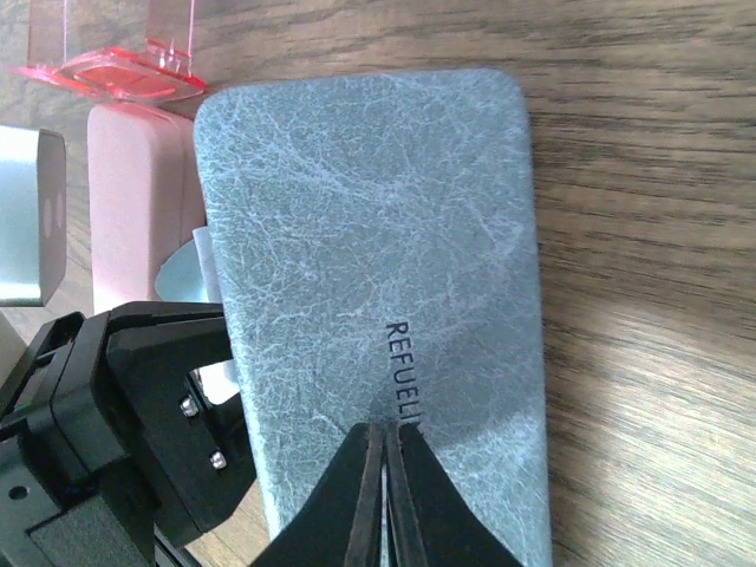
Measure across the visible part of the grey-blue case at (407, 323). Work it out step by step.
True span: about 6.8 cm
Edges: (230, 335), (540, 315)
Span in the image = sqrt((540 - 230)^2 + (335 - 315)^2) = 311 px
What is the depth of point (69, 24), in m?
0.29
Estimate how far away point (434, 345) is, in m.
0.10
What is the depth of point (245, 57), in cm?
19.1
